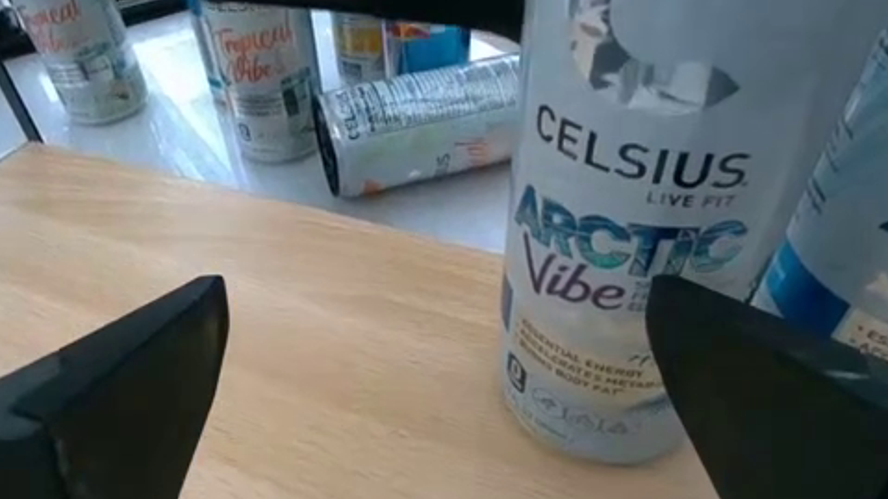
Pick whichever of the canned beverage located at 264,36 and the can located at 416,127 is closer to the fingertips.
The can.
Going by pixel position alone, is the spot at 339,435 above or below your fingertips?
Below.
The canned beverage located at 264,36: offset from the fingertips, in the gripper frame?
0.072 m to the left, 0.029 m up, 0.221 m forward.
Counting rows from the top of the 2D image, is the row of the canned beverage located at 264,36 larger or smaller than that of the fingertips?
Smaller.
